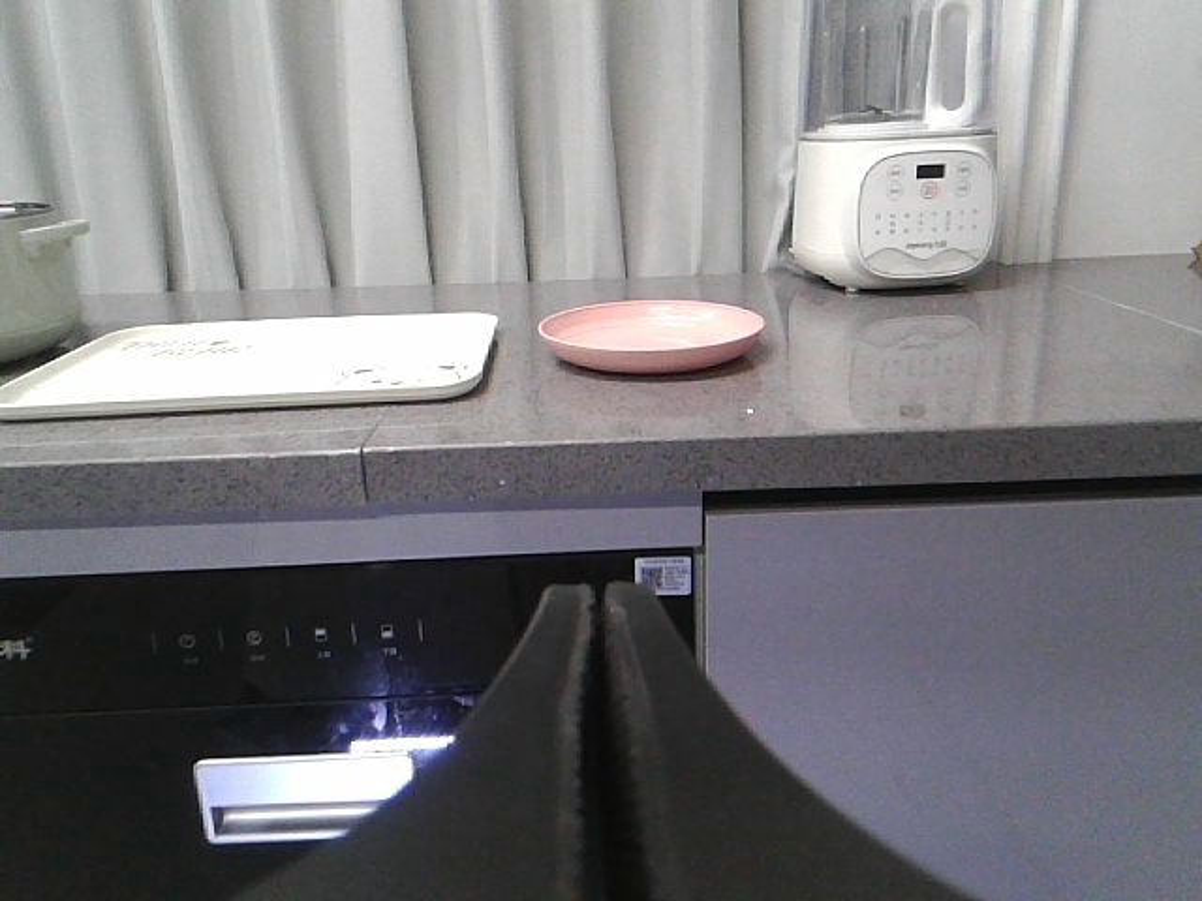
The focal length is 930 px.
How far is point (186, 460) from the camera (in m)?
0.609
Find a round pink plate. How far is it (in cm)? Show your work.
Location: (635, 327)
Edges: (541, 336), (757, 336)
Apparent size = 757 − 541 = 216 px
Actual size ≈ 18.9 cm
Depth = focal length × actual size / apparent size = 930 × 18.9 / 216 = 81.4 cm
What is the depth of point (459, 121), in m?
1.163
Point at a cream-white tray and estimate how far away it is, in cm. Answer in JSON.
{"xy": [286, 348], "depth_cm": 86.2}
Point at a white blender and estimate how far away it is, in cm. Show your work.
Location: (894, 198)
Edges: (799, 144), (994, 144)
Apparent size = 994 − 799 = 195 px
Actual size ≈ 20.4 cm
Depth = focal length × actual size / apparent size = 930 × 20.4 / 195 = 97.3 cm
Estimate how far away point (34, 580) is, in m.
0.649
